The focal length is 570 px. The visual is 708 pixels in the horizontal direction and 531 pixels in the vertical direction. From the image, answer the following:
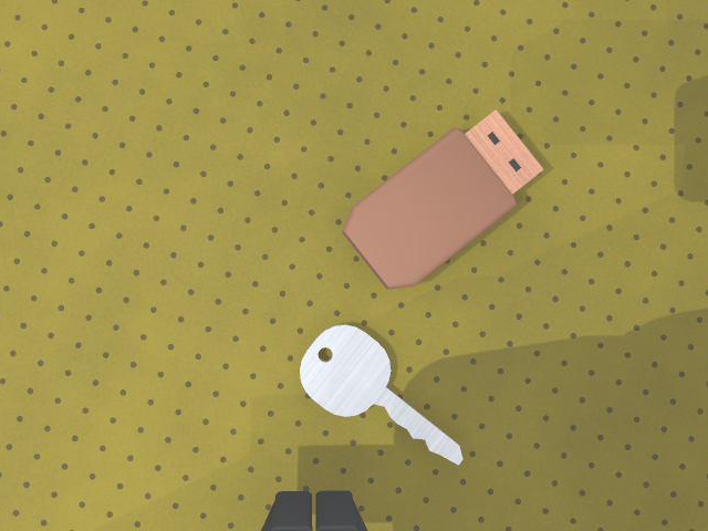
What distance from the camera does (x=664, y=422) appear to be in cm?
16.4

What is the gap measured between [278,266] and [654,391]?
0.11 m

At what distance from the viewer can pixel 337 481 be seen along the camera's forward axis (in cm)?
15.7

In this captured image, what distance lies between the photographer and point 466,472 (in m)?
0.16

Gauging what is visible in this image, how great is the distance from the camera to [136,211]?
0.16 metres

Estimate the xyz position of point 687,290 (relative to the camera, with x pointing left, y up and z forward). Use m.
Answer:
(-0.094, -0.007, 0.166)

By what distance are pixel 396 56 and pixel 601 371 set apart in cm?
10.6

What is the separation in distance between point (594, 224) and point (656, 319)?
0.03 meters

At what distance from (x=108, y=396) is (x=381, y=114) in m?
0.11

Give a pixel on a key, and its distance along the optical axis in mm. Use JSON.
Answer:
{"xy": [364, 385], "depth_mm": 155}

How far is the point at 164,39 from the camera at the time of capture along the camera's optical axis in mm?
159

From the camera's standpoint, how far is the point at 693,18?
0.555ft

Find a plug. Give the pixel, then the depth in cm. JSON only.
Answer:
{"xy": [440, 201], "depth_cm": 15.2}

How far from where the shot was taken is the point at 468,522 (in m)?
0.16

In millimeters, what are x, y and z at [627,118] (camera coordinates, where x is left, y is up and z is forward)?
(-78, 42, 167)

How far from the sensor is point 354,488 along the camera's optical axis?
158 mm
